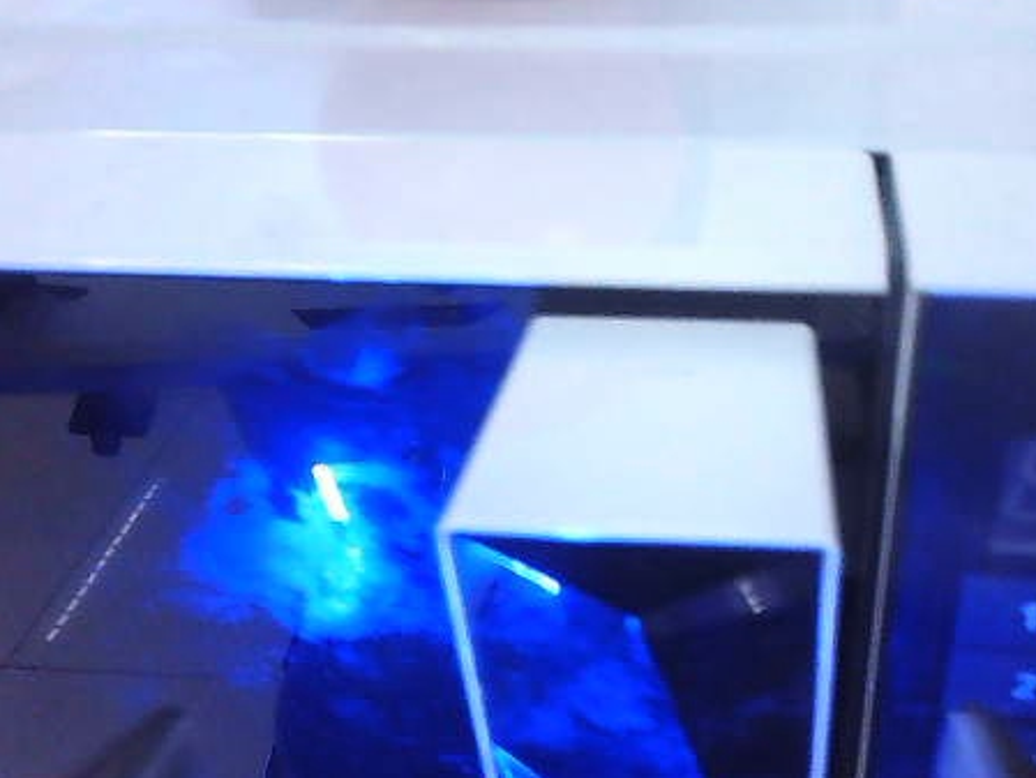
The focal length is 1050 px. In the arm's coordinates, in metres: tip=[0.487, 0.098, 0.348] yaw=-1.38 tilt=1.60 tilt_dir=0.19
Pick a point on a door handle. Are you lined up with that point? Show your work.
Door handle: pixel (637, 566)
Spot straight below the gripper: (575, 716)
Error right in the image ≈ 0.006 m
Error up in the image ≈ 0.005 m
Image right, in the arm's axes = (cos(yaw), sin(yaw)) = (cos(-1.38), sin(-1.38)) = (0.190, -0.982)
Image up, in the arm's axes = (-sin(yaw), cos(yaw)) = (0.982, 0.190)
Move = error right × image right + error up × image up = 0.006 × (0.190, -0.982) + 0.005 × (0.982, 0.190) = (0.006, -0.005) m
Goal = tip + move = (0.487, 0.098) + (0.006, -0.005) = (0.493, 0.093) m
Distance to move = √(0.006² + (-0.005)²) = 0.008 m
Lined up (within 0.02 m)? 0.008 < 0.02, so yes
